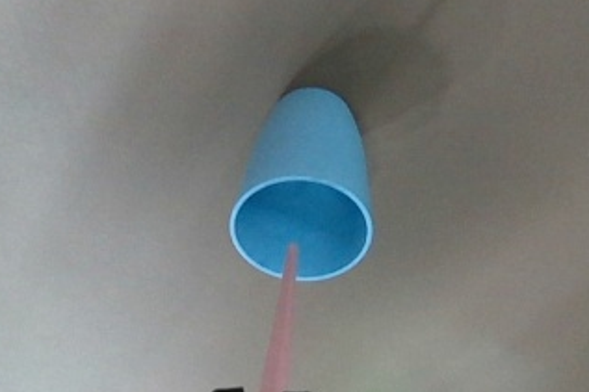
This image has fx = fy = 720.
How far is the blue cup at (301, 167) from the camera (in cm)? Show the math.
True size ≈ 11.3 cm
Opposite edges: (301, 90), (301, 279)
Apparent size = 279 - 90 = 189 px
Depth = focal length × true size / apparent size = 720 × 11.3 / 189 = 43.0 cm
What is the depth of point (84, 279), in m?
0.574
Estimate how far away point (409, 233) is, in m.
0.523
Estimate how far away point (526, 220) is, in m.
0.510
